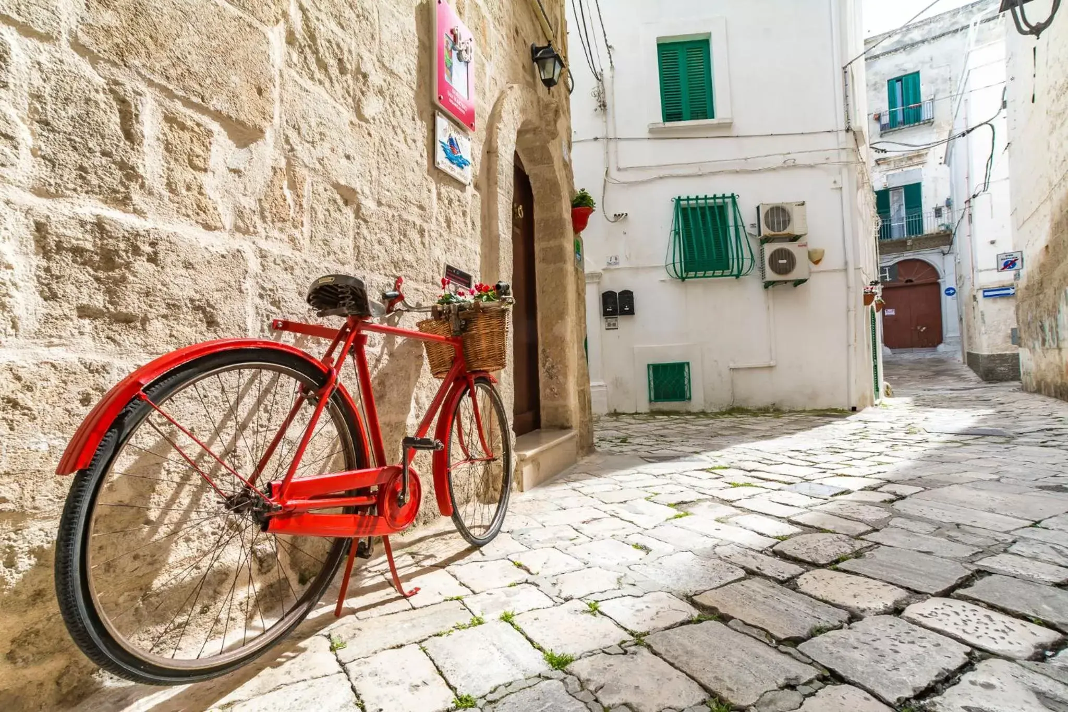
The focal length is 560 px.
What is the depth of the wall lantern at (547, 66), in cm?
414.1
